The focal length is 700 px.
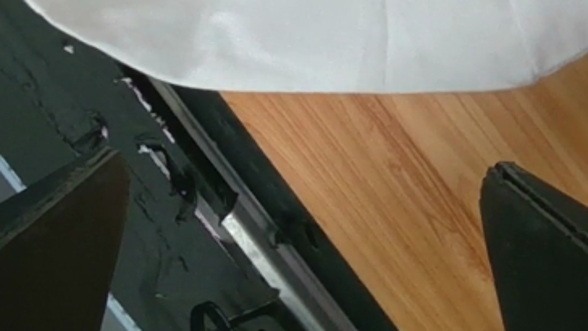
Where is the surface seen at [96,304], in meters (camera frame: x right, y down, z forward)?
(-0.038, 0.026, 0.136)

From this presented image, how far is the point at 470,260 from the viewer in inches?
12.16

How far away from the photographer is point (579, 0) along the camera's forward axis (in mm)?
166

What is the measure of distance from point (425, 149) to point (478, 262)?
5.7cm

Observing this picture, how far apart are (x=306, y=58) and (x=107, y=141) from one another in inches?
7.44

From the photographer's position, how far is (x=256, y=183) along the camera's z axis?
0.357m

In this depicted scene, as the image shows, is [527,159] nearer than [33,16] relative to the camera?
Yes

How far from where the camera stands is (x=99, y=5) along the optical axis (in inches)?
10.64

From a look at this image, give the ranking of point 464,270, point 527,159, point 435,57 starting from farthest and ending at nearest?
point 464,270 > point 527,159 > point 435,57

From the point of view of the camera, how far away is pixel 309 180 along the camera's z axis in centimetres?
32.6

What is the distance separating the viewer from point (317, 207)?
332mm

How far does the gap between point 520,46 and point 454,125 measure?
4.14 inches

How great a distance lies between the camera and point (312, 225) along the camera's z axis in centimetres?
35.5

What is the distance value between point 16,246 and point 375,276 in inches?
9.96

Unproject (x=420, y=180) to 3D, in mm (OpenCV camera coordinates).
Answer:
(55, 6, 300)

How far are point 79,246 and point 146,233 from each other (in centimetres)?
26.8

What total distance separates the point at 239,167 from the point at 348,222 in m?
0.064

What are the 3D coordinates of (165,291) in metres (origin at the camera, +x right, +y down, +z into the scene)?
(-0.072, 0.070, 0.404)

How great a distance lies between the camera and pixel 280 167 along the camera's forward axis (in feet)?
1.084

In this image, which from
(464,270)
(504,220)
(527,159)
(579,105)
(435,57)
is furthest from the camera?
(464,270)

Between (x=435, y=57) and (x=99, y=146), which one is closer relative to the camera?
(x=435, y=57)

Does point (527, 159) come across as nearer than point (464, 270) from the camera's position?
Yes

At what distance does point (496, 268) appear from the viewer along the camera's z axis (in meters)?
0.141
